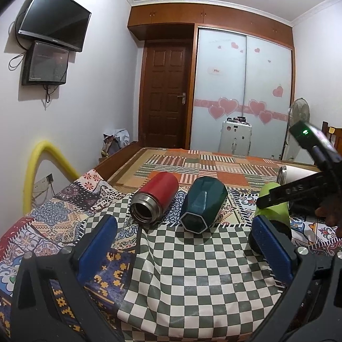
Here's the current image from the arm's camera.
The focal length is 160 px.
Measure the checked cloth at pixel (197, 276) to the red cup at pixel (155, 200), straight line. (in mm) 132
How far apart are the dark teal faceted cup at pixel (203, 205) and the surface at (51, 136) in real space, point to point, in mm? 1250
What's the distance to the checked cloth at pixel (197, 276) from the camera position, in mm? 166
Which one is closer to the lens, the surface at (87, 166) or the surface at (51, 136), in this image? surface at (51, 136)
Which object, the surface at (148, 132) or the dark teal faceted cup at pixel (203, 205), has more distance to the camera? surface at (148, 132)
